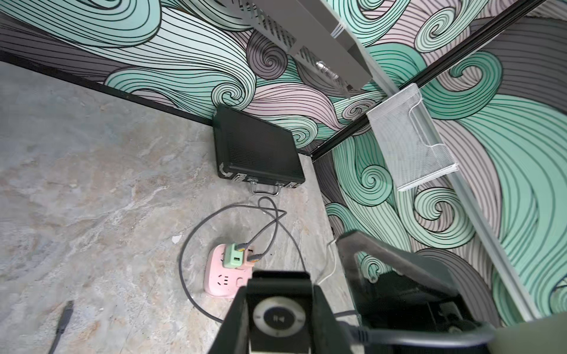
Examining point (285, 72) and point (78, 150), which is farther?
point (285, 72)

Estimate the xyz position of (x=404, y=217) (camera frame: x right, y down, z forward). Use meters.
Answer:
(0.413, 0.113, 0.656)

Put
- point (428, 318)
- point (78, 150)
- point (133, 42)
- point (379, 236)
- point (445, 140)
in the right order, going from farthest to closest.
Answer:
point (379, 236) → point (445, 140) → point (133, 42) → point (78, 150) → point (428, 318)

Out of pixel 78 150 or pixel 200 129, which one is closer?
pixel 78 150

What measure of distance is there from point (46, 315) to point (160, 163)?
282mm

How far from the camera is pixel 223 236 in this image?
47.9 cm

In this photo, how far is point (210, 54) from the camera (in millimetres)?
467

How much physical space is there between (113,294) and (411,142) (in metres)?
0.768

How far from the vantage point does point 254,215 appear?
0.562 metres

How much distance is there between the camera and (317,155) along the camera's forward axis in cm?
93.0

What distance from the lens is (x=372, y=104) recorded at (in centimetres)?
75.0

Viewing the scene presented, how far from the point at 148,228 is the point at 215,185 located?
0.578ft

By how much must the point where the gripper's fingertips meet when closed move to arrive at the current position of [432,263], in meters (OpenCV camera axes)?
(0.101, 0.001, 0.036)

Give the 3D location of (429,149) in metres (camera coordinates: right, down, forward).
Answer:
(0.421, -0.083, 0.556)

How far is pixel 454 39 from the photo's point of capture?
562mm

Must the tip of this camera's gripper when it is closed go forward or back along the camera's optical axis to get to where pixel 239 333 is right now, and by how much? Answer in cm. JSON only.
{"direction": "back", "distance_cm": 2.6}

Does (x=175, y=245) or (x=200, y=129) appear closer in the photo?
(x=175, y=245)

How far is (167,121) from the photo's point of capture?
50.8cm

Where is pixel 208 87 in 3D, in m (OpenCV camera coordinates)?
(-0.192, -0.239, 0.540)

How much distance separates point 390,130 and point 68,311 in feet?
2.660

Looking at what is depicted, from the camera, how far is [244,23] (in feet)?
1.401

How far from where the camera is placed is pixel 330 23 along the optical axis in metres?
0.419

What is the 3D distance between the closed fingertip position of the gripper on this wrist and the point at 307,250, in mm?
573

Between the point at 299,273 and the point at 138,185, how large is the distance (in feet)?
1.423

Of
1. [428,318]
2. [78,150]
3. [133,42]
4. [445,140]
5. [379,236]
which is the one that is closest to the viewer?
[428,318]

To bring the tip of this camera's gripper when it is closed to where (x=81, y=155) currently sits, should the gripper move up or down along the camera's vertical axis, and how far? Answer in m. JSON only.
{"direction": "up", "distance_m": 0.094}

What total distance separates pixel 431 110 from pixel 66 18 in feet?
2.976
